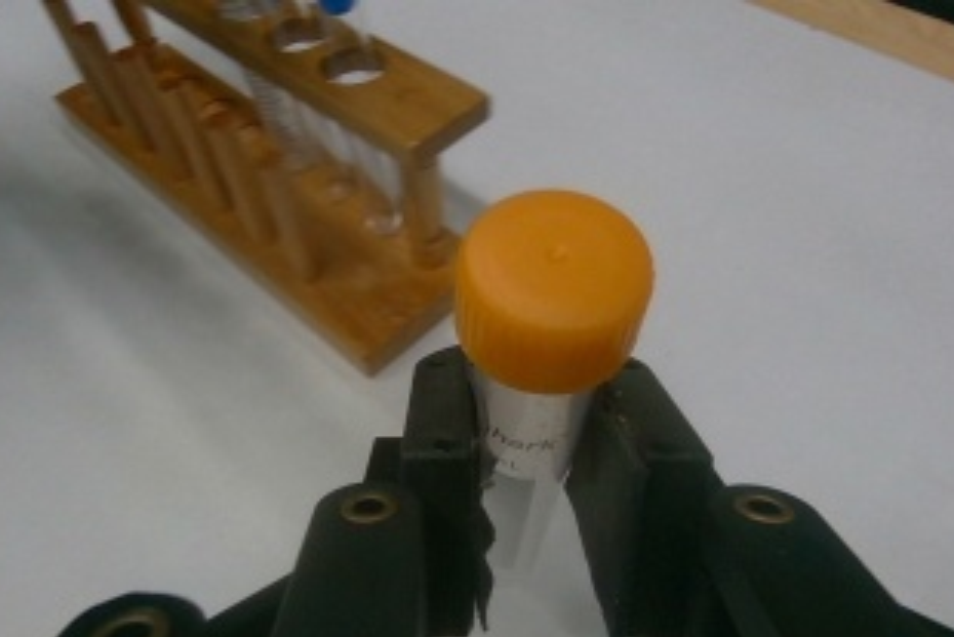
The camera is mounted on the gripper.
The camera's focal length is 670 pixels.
Operator: Toward the wooden rack @ (318, 204): does the orange cap @ (555, 260) go closer to the camera or farther from the camera?
Robot: farther
Operator: If the wooden rack @ (318, 204) were picked up and set down at the orange cap @ (555, 260), which way would it have moved across the image: left or right?
Robot: right
